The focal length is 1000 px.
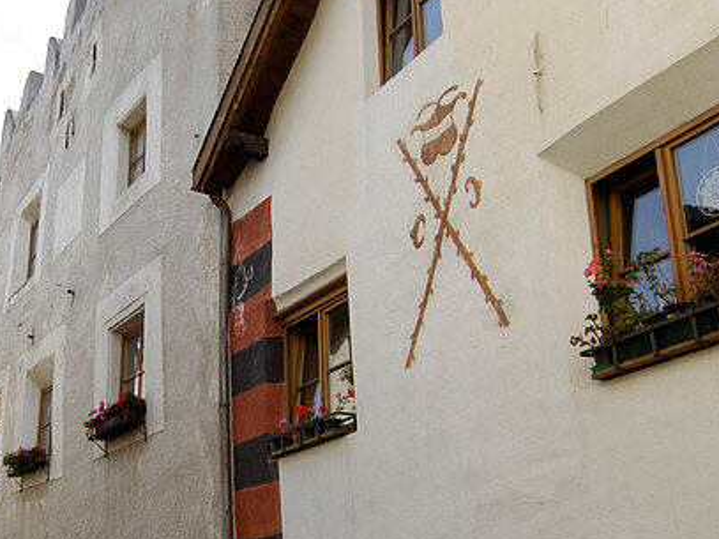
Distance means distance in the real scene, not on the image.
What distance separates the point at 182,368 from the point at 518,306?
4.45 meters

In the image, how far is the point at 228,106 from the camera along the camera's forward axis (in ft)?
29.1

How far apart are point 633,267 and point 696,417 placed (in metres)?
0.80

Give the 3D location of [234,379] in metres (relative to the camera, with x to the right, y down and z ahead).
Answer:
(-1.11, 0.96, 8.65)

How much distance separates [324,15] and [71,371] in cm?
564

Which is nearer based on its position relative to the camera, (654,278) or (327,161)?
(654,278)

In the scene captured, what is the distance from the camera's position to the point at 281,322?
27.6ft

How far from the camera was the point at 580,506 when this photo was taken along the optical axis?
508 cm

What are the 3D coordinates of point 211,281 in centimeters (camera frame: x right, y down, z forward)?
(-139, 12, 917)

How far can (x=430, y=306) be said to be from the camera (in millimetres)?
6420

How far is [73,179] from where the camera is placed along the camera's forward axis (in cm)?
1319

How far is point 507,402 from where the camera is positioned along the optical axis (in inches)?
222

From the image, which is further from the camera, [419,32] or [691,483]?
[419,32]

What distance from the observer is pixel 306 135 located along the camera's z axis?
27.3ft

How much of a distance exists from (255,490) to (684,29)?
4.79m

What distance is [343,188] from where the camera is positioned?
25.4ft

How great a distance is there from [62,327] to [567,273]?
8326mm

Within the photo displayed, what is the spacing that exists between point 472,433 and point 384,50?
3.34 metres

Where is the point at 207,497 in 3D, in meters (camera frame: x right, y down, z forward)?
(-1.32, 1.96, 8.43)

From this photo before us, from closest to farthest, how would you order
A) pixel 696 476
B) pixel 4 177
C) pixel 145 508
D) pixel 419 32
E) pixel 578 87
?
1. pixel 696 476
2. pixel 578 87
3. pixel 419 32
4. pixel 145 508
5. pixel 4 177

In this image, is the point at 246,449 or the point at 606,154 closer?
the point at 606,154

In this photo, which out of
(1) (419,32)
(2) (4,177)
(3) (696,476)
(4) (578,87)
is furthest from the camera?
(2) (4,177)

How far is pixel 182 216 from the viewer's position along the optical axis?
9917mm
